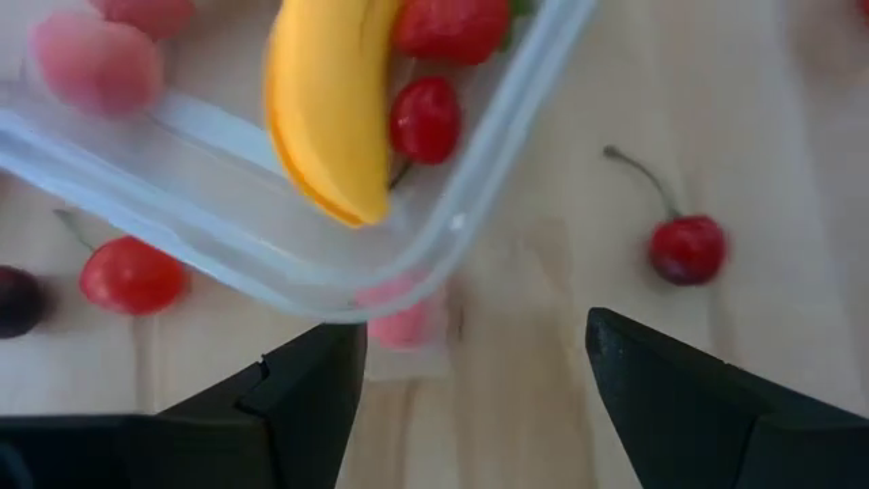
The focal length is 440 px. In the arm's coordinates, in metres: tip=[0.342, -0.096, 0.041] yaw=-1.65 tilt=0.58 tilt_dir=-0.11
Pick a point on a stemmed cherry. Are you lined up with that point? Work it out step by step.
Stemmed cherry: pixel (686, 250)
Going straight down, the gripper lands at: (467, 331)
Gap right in the picture ≈ 0.065 m
Gap up in the picture ≈ 0.023 m
Picture right, in the arm's axes = (cos(yaw), sin(yaw)) = (cos(-1.65), sin(-1.65)) = (-0.079, -0.997)
Picture up, in the arm's axes = (-sin(yaw), cos(yaw)) = (0.997, -0.079)
Move = gap right × picture right + gap up × picture up = 0.065 × (-0.079, -0.997) + 0.023 × (0.997, -0.079) = (0.018, -0.067) m
Goal = tip + move = (0.342, -0.096) + (0.018, -0.067) = (0.360, -0.163) m
Length of the move = √(0.018² + (-0.067)²) = 0.069 m
Lined up (within 0.02 m)? 0.069 ≥ 0.02, so no
